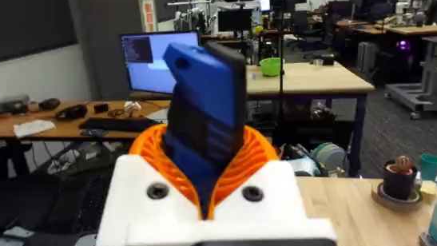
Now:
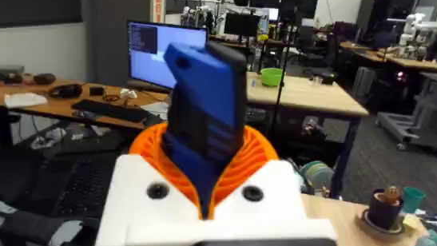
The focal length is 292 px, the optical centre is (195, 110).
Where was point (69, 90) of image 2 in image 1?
[74, 111]
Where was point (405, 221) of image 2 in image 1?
[422, 189]
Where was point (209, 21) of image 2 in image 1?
[201, 22]
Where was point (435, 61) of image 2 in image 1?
[435, 23]
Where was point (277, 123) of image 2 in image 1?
[284, 111]
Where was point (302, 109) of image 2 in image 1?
[307, 94]
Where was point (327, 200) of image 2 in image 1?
[341, 180]
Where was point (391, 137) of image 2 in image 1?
[404, 108]
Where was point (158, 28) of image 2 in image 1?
[150, 37]
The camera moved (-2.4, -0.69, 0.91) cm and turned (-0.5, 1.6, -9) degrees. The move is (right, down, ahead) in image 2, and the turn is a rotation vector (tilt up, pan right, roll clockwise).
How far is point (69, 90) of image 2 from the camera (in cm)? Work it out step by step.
Match in image 1: (74, 111)
Lens distortion: small
Without the rotation = (74, 111) rotated by (0.5, -1.6, 9) degrees = (66, 89)
Shift in x = 66 - 69 = -3 px, too small to triangulate
Depth by eye ≈ 187.9 cm
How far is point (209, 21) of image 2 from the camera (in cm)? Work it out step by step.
Match in image 1: (201, 22)
Lens distortion: small
Without the rotation = (201, 22) rotated by (0.5, -1.6, 9) degrees = (207, 21)
Shift in x = 207 - 209 = -2 px, too small to triangulate
Depth by eye ≈ 544.8 cm
